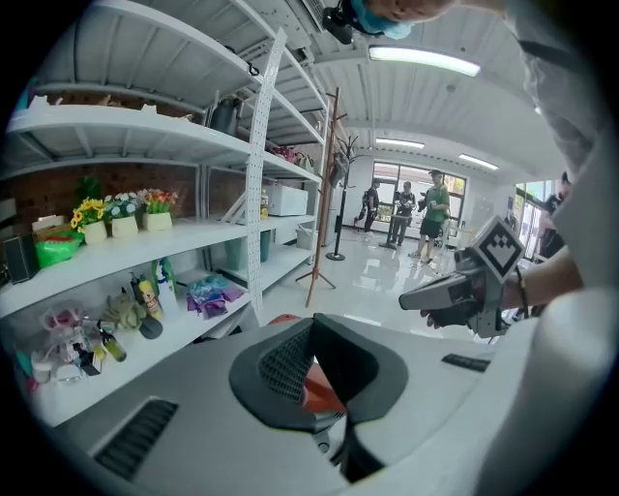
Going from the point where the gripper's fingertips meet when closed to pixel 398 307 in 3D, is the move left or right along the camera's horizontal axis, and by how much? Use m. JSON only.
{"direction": "right", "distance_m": 0.758}

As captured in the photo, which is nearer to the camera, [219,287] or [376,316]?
[219,287]

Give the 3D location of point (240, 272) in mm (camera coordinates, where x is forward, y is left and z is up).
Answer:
(1057, 549, -190)

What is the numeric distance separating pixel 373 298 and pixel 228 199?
1637 millimetres

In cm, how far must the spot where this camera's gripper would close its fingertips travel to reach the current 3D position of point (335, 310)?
105.0

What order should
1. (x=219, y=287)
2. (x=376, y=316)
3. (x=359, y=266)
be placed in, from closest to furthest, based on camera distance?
(x=219, y=287) < (x=376, y=316) < (x=359, y=266)

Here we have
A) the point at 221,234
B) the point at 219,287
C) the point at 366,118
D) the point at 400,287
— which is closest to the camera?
the point at 221,234

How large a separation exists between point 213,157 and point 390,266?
91.92 inches

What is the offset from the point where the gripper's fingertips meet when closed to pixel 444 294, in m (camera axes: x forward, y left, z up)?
(0.044, -0.174, -0.011)

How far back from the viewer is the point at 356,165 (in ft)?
14.523

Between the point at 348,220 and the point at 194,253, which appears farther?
the point at 348,220

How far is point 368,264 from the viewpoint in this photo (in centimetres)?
199.0

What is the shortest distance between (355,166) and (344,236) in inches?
106.09

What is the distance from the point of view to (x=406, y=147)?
355.4 cm

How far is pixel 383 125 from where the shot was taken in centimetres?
249.7

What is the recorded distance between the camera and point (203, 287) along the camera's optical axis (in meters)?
0.683

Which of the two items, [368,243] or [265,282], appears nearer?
[265,282]

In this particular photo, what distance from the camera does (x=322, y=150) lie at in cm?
140.5

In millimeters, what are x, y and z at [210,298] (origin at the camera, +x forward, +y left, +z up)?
(664, 537, -270)

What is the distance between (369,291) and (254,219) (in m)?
1.213

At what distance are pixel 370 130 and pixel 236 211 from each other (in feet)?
13.183

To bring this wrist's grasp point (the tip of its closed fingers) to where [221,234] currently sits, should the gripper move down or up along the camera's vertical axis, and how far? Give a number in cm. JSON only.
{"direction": "up", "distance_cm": 11.4}

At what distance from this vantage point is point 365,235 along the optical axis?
160.75 inches

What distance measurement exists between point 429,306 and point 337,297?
3.600ft

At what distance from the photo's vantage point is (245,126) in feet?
3.443

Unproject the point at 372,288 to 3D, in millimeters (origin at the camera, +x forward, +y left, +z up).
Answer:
(1407, -634, -411)

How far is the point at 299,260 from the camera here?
58.54 inches
